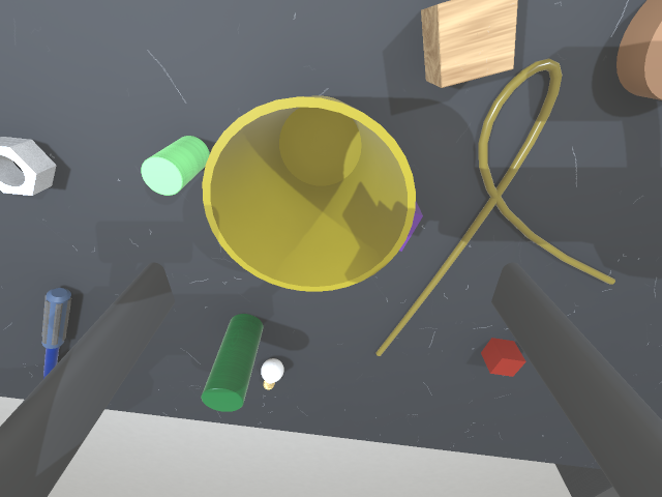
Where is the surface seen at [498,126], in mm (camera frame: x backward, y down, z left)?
(-191, -75, -103)

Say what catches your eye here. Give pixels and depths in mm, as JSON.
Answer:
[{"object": "cylinder", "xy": [175, 165], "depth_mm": 165}, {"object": "bulb", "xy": [271, 372], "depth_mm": 304}, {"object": "cube", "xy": [468, 39], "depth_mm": 140}, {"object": "cup", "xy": [308, 194], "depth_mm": 201}, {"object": "nut", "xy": [30, 164], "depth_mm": 195}]

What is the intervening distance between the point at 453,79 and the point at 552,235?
0.15 metres

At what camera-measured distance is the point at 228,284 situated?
267 millimetres

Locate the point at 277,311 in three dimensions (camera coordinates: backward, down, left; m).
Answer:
(-0.284, 0.057, 0.049)

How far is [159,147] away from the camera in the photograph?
0.665 feet

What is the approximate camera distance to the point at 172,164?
0.537 ft

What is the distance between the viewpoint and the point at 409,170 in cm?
11.2

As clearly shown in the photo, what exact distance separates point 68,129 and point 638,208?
388mm

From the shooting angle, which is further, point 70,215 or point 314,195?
point 70,215

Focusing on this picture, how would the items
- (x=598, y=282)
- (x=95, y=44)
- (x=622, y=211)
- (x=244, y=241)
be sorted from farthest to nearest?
(x=598, y=282)
(x=622, y=211)
(x=95, y=44)
(x=244, y=241)

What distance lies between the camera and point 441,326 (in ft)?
0.95

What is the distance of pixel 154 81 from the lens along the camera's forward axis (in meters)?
0.18

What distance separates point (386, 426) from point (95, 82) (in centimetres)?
43.8

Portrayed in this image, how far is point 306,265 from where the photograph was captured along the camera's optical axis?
154 millimetres

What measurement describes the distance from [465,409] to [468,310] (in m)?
0.17

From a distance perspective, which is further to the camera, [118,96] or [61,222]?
[61,222]

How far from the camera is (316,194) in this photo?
0.20 m
